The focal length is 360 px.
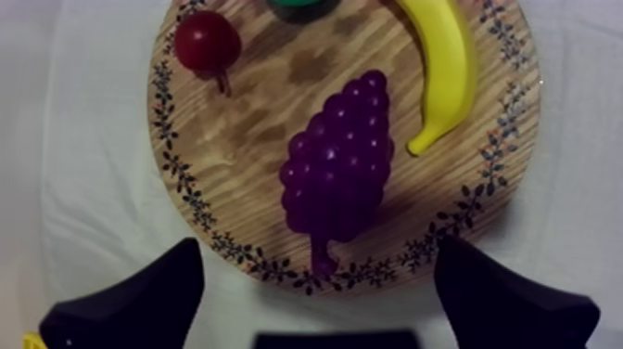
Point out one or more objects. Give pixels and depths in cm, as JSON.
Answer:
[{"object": "banana", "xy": [445, 66], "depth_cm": 20.8}, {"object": "wooden board", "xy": [246, 139], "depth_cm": 29.2}, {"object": "small red fruit", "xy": [205, 43], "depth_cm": 25.1}]

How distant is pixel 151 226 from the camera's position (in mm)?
336

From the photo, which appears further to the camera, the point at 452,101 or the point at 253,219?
the point at 253,219

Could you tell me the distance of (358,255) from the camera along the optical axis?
265 mm

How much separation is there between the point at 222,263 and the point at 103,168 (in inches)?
7.09

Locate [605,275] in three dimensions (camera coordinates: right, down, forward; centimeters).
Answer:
(23.8, 7.9, 20.9)

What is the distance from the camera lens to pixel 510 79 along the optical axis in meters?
0.217

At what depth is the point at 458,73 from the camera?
0.205m

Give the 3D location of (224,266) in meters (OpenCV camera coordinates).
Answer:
(-0.079, 0.082, 0.313)

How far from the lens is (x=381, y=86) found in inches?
9.14

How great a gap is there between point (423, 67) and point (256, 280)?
223 mm

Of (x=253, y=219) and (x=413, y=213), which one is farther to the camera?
(x=253, y=219)

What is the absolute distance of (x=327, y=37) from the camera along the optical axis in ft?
0.863

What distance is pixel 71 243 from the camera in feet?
1.269

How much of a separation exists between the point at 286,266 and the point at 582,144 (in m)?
0.253

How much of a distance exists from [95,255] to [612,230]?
529 mm

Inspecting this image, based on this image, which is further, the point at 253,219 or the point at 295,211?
the point at 253,219

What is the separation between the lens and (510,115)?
8.64 inches
